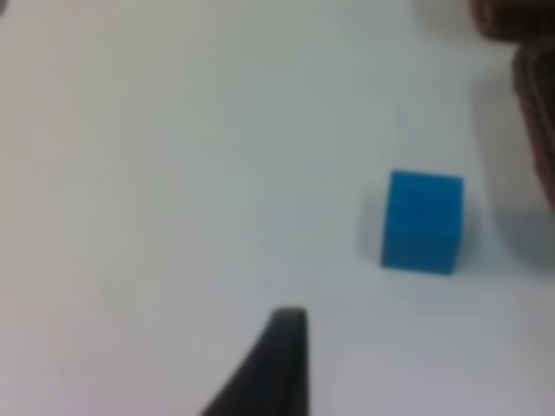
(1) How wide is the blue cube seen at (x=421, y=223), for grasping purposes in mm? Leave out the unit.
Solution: 49
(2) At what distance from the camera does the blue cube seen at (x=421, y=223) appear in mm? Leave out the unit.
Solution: 419
